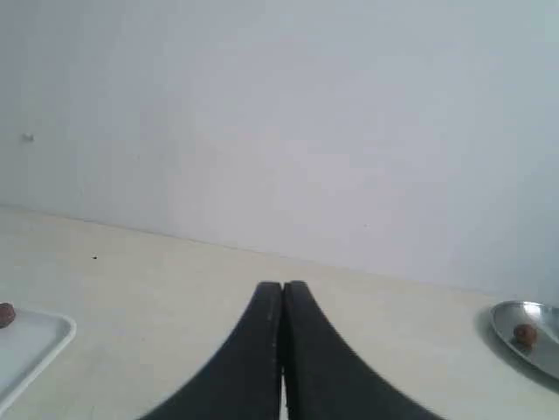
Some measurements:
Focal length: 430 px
- How far away does the spot at pixel (368, 168) sit from the point where this was shot? Round it.
- about 0.63 meters
- Depth to the shiny metal dish at (533, 346), please. Round it.
- about 0.55 meters
- Let me check the distance from the spot at pixel (368, 168) to the shiny metal dish at (533, 346). Round it.
- about 0.31 meters
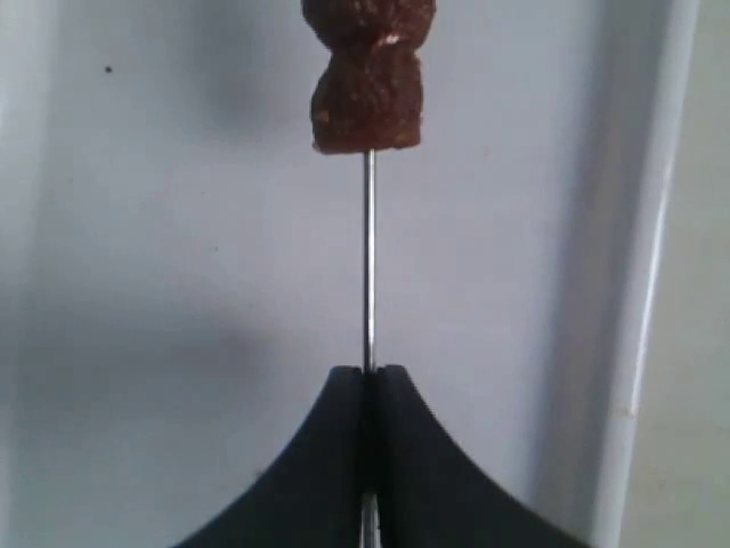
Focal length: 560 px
- How far away does the white tray at (172, 228) sit from the point where this was shot? Round it.
- about 0.16 meters
- Depth to the spot at pixel (53, 456), please. Round it.
- about 0.18 meters
- Let me check the distance from the spot at pixel (143, 94) to the spot at pixel (92, 128). Round it.
- about 0.02 meters
